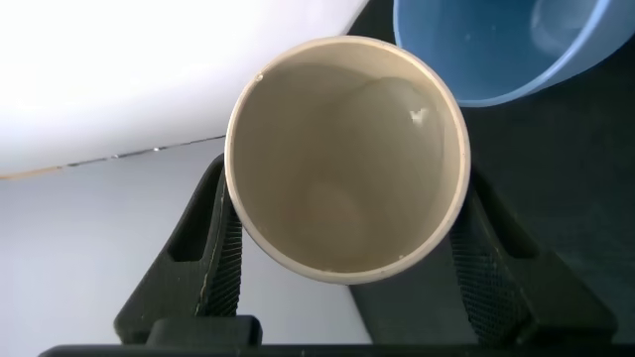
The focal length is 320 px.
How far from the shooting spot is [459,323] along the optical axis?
0.288 metres

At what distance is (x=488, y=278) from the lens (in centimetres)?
8.3

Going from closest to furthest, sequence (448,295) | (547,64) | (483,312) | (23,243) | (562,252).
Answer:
(483,312) → (547,64) → (562,252) → (448,295) → (23,243)

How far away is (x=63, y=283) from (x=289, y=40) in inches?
13.46

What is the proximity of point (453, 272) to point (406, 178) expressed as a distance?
0.199 m

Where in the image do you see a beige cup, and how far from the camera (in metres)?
(346, 158), 0.140 metres

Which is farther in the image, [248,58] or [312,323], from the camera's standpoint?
[312,323]

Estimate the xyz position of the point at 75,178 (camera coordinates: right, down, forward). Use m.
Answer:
(-0.274, 0.002, 0.370)

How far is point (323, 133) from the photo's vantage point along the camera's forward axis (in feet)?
0.437

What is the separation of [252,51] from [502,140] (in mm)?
228

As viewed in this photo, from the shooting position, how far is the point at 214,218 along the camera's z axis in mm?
89

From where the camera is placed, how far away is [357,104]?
122 mm

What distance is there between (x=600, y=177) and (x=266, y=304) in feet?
1.138

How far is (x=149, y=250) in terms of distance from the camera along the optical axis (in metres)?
0.375

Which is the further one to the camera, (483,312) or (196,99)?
(196,99)

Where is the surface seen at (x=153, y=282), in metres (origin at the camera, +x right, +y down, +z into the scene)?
(-0.037, 0.025, 0.074)

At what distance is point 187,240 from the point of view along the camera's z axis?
0.088 meters

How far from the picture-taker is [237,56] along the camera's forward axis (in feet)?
0.998
